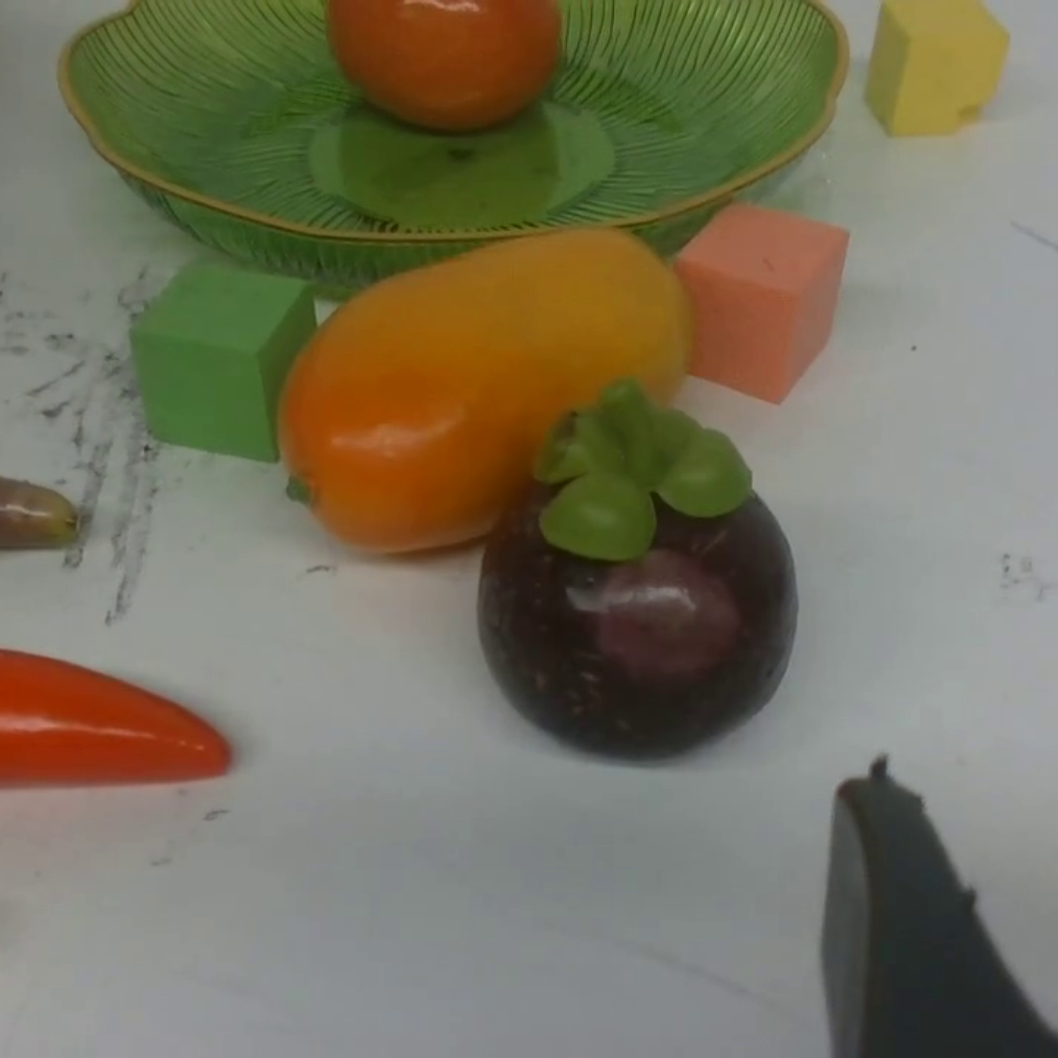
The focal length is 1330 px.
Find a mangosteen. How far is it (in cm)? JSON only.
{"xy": [639, 592], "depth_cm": 23.7}
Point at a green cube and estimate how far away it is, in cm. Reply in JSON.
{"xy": [228, 325], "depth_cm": 32.8}
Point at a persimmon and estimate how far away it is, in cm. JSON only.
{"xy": [450, 60], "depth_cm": 44.1}
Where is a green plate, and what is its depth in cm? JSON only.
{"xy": [326, 193], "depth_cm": 44.3}
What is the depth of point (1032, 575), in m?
0.309
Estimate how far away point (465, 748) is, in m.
0.275
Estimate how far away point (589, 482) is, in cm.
24.3
